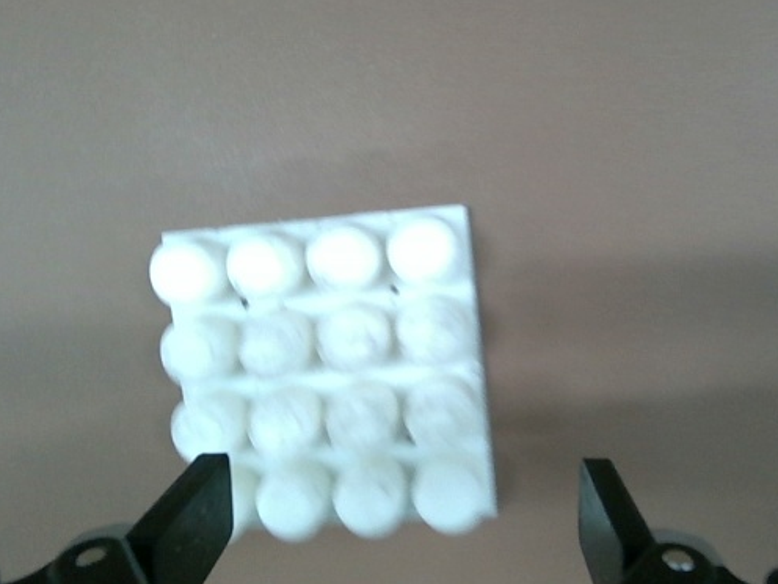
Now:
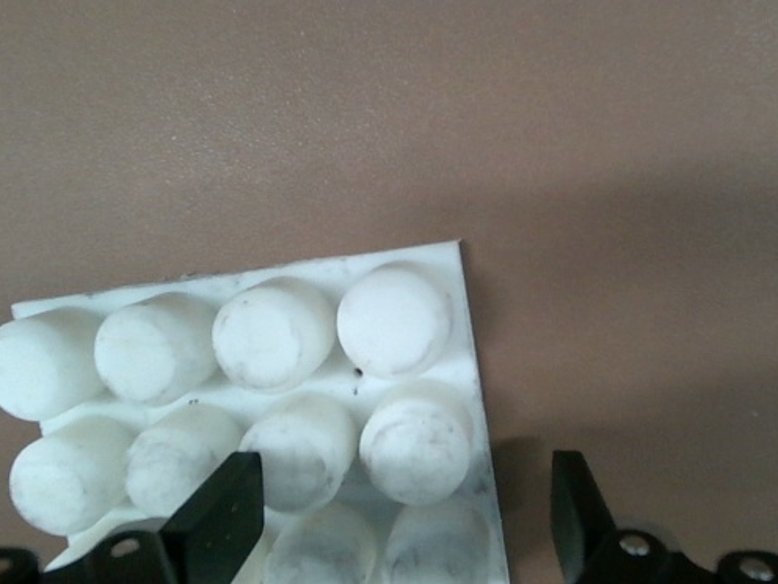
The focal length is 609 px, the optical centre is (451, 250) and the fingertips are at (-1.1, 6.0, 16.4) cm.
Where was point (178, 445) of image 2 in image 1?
[279, 327]
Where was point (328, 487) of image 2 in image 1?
[375, 357]
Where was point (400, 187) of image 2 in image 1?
[430, 171]
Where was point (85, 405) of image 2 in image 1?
[212, 304]
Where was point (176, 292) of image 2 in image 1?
[278, 229]
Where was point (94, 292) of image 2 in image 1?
[220, 228]
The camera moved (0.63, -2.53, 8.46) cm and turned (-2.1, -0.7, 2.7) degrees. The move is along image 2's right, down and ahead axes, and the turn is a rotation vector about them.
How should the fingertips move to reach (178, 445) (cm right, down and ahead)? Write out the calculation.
Same point in image 1: (279, 327)
Lens distortion: small
With the camera's turn undone = (279, 327) rotated by (2.1, 0.7, -2.7) degrees = (291, 312)
Disparity in y = 312 − 445 = -133 px
Pixels from centre = 312 − 250 = 62 px
Depth = (focal length × move down − pixels from centre × move ahead) ÷ disparity = (609 × (-2.53) − 62 × 8.46) ÷ (-133) = (-1540.77 − 524.52) ÷ (-133) = -2065.29 ÷ (-133) = 15.5 cm
Right of the camera = (x − centre x) × depth ÷ focal length = (178 − 451) × 15.5 ÷ 609 = -6.9 cm
Down from the camera = (y − centre y) × depth ÷ focal length = (445 − 250) × 15.5 ÷ 609 = 5.0 cm
Offset = (right, down, depth) − fingertips = (-6.9, 5.0, 15.5) − (-1.1, 6.0, 16.4) = (-5.8, -1.0, -0.9) cm
Would closing now pinch that exact spot? no
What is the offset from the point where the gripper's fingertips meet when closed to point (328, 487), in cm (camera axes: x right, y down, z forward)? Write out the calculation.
Same point in image 1: (375, 357)
Lens distortion: small
With the camera's turn undone = (375, 357) rotated by (2.1, 0.7, -2.7) degrees = (388, 337)
Disparity in y = 337 − 487 = -150 px
Pixels from centre = 337 − 250 = 87 px
Depth = (focal length × move down − pixels from centre × move ahead) ÷ disparity = (609 × (-2.53) − 87 × 8.46) ÷ (-150) = (-1540.77 − 736.02) ÷ (-150) = -2276.79 ÷ (-150) = 15.2 cm
Right of the camera = (x − centre x) × depth ÷ focal length = (328 − 451) × 15.2 ÷ 609 = -3.1 cm
Down from the camera = (y − centre y) × depth ÷ focal length = (487 − 250) × 15.2 ÷ 609 = 5.9 cm
Offset = (right, down, depth) − fingertips = (-3.1, 5.9, 15.2) − (-1.1, 6.0, 16.4) = (-2.0, -0.1, -1.2) cm
Would closing now pinch that exact spot? maybe
